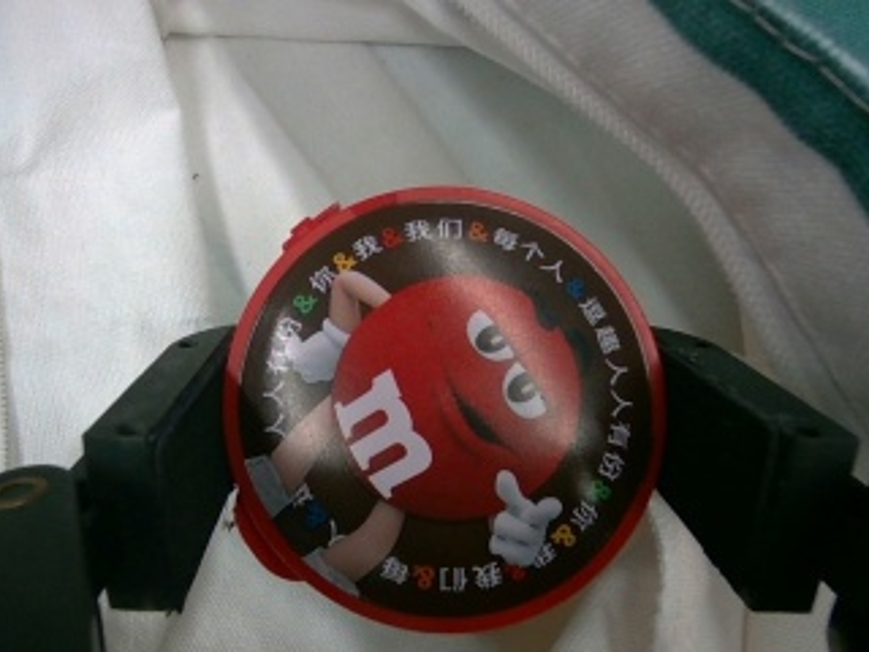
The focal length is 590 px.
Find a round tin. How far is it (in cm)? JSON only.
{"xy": [446, 400], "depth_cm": 8.2}
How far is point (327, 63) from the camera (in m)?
0.171
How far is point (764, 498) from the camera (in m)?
0.065
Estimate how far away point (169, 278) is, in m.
0.144
